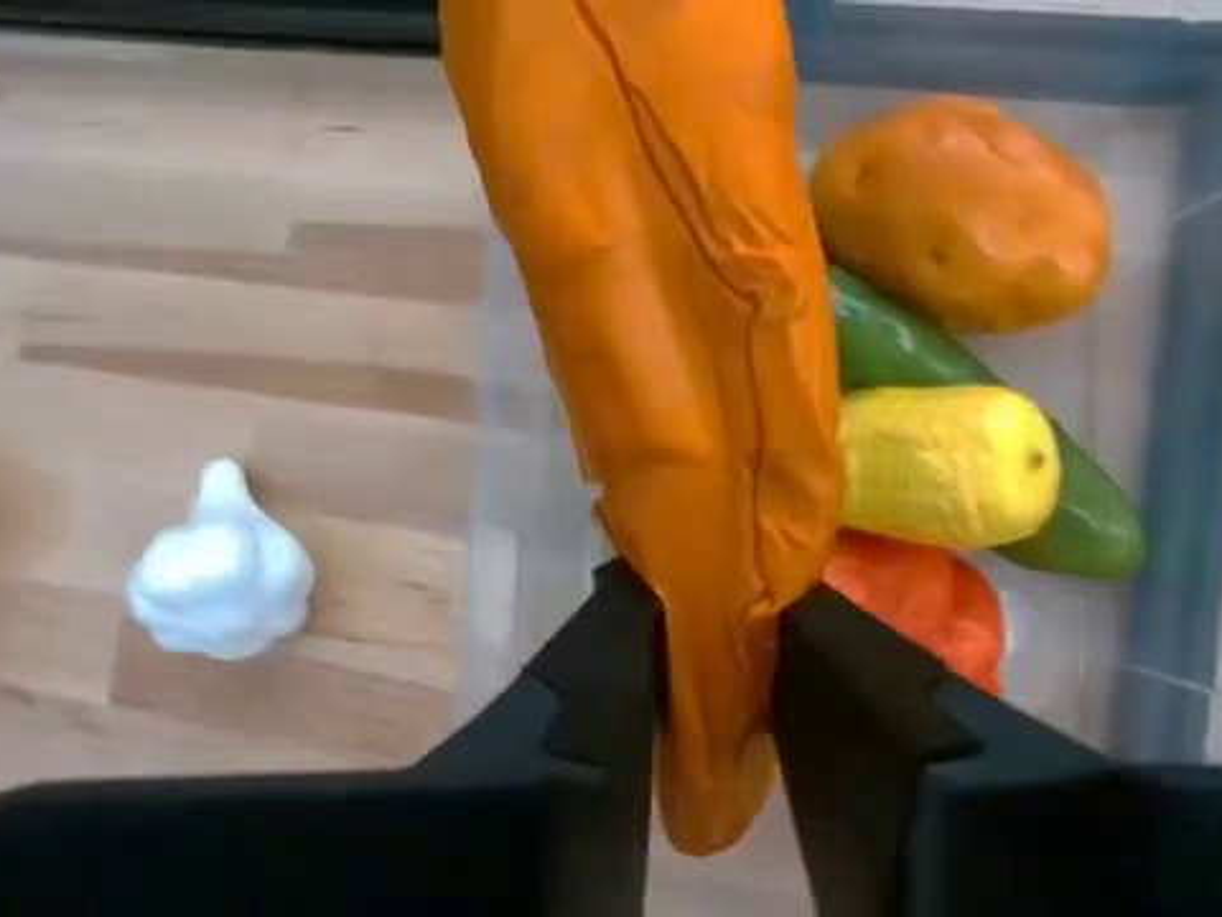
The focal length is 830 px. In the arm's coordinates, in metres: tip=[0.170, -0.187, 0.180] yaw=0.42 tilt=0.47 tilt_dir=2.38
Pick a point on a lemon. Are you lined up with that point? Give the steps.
Lemon: pixel (950, 467)
Spot straight below the gripper: (727, 601)
Error right in the image ≈ 0.046 m
Error up in the image ≈ 0.024 m
Image right, in the arm's axes = (cos(yaw), sin(yaw)) = (cos(0.42), sin(0.42)) = (0.913, 0.408)
Image up, in the arm's axes = (-sin(yaw), cos(yaw)) = (-0.408, 0.913)
Move = error right × image right + error up × image up = 0.046 × (0.913, 0.408) + 0.024 × (-0.408, 0.913) = (0.032, 0.041) m
Target = tip + move = (0.170, -0.187) + (0.032, 0.041) = (0.202, -0.146) m
Distance to move = √(0.032² + 0.041²) = 0.052 m
Lined up (within 0.02 m)? 0.052 ≥ 0.02, so no
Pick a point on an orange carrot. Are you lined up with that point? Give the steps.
Orange carrot: pixel (658, 306)
Spot straight below the gripper: (727, 601)
Error right in the image ≈ -0.005 m
Error up in the image ≈ 0.034 m
Image right, in the arm's axes = (cos(yaw), sin(yaw)) = (cos(0.42), sin(0.42)) = (0.913, 0.408)
Image up, in the arm's axes = (-sin(yaw), cos(yaw)) = (-0.408, 0.913)
Move = error right × image right + error up × image up = -0.005 × (0.913, 0.408) + 0.034 × (-0.408, 0.913) = (-0.018, 0.029) m
Target = tip + move = (0.170, -0.187) + (-0.018, 0.029) = (0.152, -0.158) m
Distance to move = √((-0.018)² + 0.029²) = 0.034 m
Lined up (within 0.02 m)? 0.034 ≥ 0.02, so no
